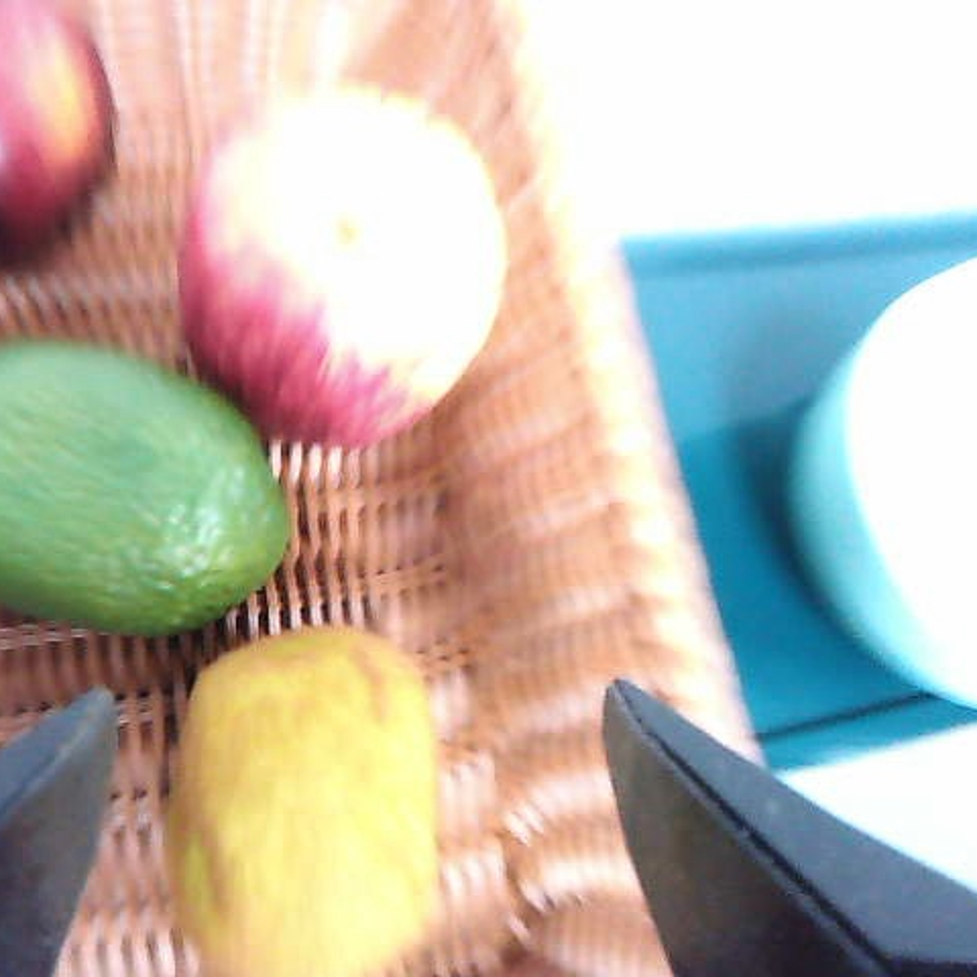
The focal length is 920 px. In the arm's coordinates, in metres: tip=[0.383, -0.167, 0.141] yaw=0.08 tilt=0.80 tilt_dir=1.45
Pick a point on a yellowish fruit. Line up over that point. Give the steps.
Yellowish fruit: pixel (302, 796)
Where the gripper would land: (314, 766)
Gap right in the image: about -0.002 m
Gap up in the image: about -0.006 m
Image right, in the arm's axes = (cos(yaw), sin(yaw)) = (cos(0.08), sin(0.08)) = (0.997, 0.080)
Image up, in the arm's axes = (-sin(yaw), cos(yaw)) = (-0.080, 0.997)
Move = gap right * image right + gap up * image up = -0.002 * (0.997, 0.080) + (-0.006) * (-0.080, 0.997) = (-0.002, -0.006) m
New position = tip + move = (0.383, -0.167) + (-0.002, -0.006) = (0.381, -0.173) m
Length of the move = sqrt((-0.002)^2 + (-0.006)^2) = 0.006 m
Already lined up (within 0.02 m)? 0.006 < 0.02, so yes
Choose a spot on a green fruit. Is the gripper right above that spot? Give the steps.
Green fruit: pixel (86, 491)
Where the gripper would land: (314, 766)
Gap right in the image: about -0.046 m
Gap up in the image: about 0.050 m
Image right, in the arm's axes = (cos(yaw), sin(yaw)) = (cos(0.08), sin(0.08)) = (0.997, 0.080)
Image up, in the arm's axes = (-sin(yaw), cos(yaw)) = (-0.080, 0.997)
Move = gap right * image right + gap up * image up = -0.046 * (0.997, 0.080) + 0.050 * (-0.080, 0.997) = (-0.050, 0.046) m
New position = tip + move = (0.383, -0.167) + (-0.050, 0.046) = (0.333, -0.121) m
Length of the move = sqrt((-0.050)^2 + 0.046^2) = 0.068 m
Lined up (within 0.02 m)? 0.068 >= 0.02, so no
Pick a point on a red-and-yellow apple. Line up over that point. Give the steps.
Red-and-yellow apple: pixel (338, 267)
Where the gripper would land: (314, 766)
Gap right in the image: about -0.001 m
Gap up in the image: about 0.091 m
Image right, in the arm's axes = (cos(yaw), sin(yaw)) = (cos(0.08), sin(0.08)) = (0.997, 0.080)
Image up, in the arm's axes = (-sin(yaw), cos(yaw)) = (-0.080, 0.997)
Move = gap right * image right + gap up * image up = -0.001 * (0.997, 0.080) + 0.091 * (-0.080, 0.997) = (-0.008, 0.091) m
New position = tip + move = (0.383, -0.167) + (-0.008, 0.091) = (0.375, -0.076) m
Length of the move = sqrt((-0.008)^2 + 0.091^2) = 0.091 m
Already lined up (within 0.02 m)? 0.091 >= 0.02, so no
